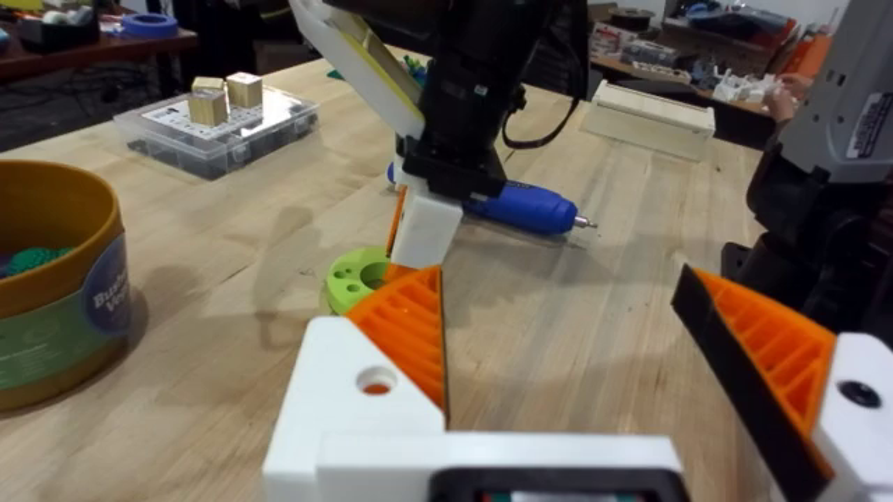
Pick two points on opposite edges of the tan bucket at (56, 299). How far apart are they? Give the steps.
Real size ≈ 13.9 cm
Edges: (66, 166), (66, 391)
Apparent size = 391 - 166 = 225 px
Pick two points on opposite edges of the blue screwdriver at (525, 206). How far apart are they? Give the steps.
Real size ≈ 4.8 cm
Edges: (519, 229), (532, 185)
Apparent size = sqrt((532 - 519)^2 + (229 - 185)^2) = 46 px
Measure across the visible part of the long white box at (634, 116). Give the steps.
Real size ≈ 20.0 cm
Edges: (590, 104), (710, 137)
Apparent size = sqrt((710 - 590)^2 + (137 - 104)^2) = 124 px
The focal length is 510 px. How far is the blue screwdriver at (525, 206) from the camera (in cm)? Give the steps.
Depth = focal length * real size / apparent size = 510 * 4.8 / 46 = 53.2 cm
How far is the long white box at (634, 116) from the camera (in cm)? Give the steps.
Depth = focal length * real size / apparent size = 510 * 20.0 / 124 = 82.3 cm
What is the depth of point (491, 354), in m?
0.385
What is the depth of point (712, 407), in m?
0.374
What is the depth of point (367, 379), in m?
0.110
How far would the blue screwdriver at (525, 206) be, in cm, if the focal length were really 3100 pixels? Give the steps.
Depth = focal length * real size / apparent size = 3100 * 4.8 / 46 = 323.5 cm
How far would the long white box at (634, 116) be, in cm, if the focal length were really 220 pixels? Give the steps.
Depth = focal length * real size / apparent size = 220 * 20.0 / 124 = 35.5 cm
